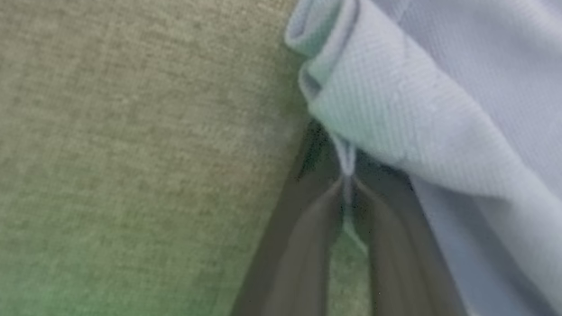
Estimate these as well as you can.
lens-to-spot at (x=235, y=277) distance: 9.2 centimetres.
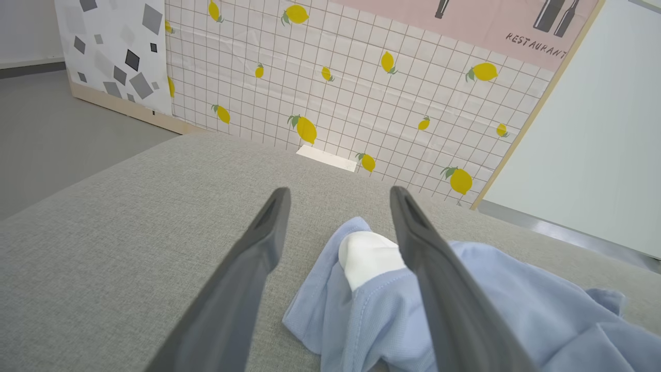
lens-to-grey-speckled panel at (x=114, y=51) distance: 96.7 centimetres.
